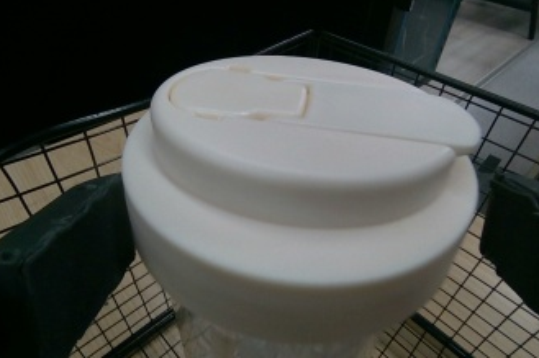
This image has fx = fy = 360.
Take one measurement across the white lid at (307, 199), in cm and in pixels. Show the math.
Actual size ≈ 6.7 cm
Endpoints: (126, 187), (472, 211)
Size in the image = √((472 - 126)² + (211 - 187)²) = 347 px
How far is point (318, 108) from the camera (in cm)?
8.5
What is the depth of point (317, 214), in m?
0.063
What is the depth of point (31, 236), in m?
0.060
